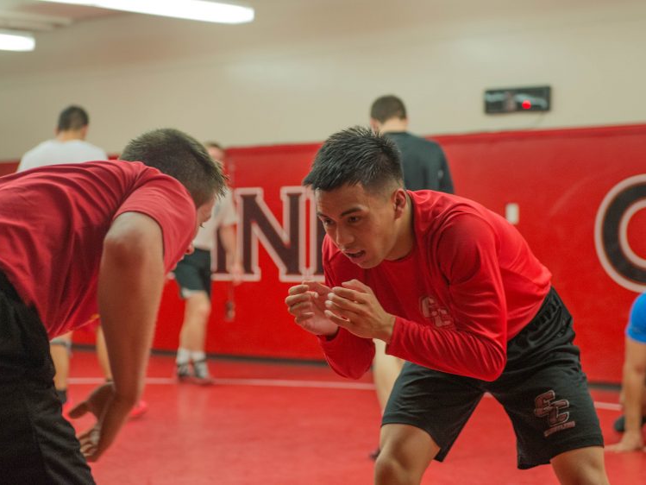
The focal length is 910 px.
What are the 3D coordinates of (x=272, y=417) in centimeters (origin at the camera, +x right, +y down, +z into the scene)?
(-35, 121, 634)

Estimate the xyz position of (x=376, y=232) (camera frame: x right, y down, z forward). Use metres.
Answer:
(0.16, -0.03, 2.68)

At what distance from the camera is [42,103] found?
1097 centimetres

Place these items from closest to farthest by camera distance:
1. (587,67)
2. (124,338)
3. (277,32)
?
(124,338) → (587,67) → (277,32)

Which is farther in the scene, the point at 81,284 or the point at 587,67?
the point at 587,67

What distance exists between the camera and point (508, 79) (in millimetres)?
7972

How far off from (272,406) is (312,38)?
3.95 meters

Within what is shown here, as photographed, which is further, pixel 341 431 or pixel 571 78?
pixel 571 78

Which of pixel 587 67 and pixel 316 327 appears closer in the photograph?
pixel 316 327

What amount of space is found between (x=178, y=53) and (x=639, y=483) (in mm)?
6950

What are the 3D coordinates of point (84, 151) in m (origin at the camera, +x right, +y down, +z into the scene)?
(-1.67, -0.63, 6.37)

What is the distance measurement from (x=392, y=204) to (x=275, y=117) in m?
6.66

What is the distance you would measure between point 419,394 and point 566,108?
5214 mm

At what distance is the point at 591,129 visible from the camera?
7.59 meters

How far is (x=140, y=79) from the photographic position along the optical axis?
10.2 meters

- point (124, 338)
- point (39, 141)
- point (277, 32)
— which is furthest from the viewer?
point (39, 141)

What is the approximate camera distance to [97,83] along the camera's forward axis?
34.3 ft

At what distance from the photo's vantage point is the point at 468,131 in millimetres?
8185

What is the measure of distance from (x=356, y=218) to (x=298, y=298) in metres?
0.29

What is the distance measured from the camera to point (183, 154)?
7.40 ft

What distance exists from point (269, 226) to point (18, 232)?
7.22 metres

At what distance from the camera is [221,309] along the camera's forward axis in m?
9.39

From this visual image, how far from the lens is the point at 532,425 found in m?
3.08
